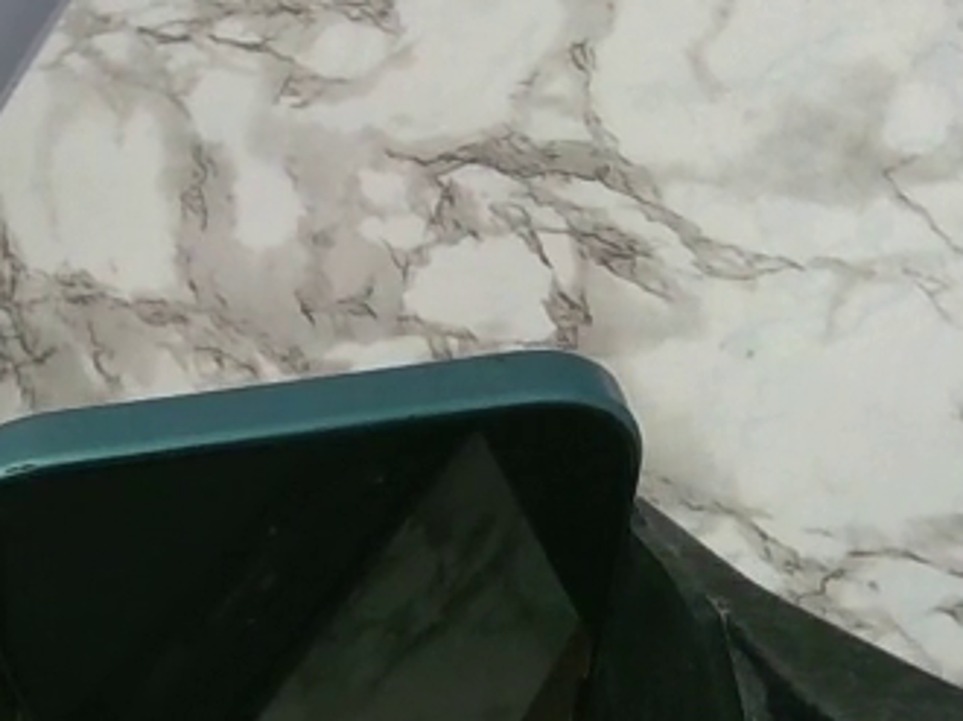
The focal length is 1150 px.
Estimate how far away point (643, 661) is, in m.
0.120
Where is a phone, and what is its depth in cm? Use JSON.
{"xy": [284, 611], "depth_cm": 12.4}
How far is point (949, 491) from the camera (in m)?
0.326
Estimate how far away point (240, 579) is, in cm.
11.9
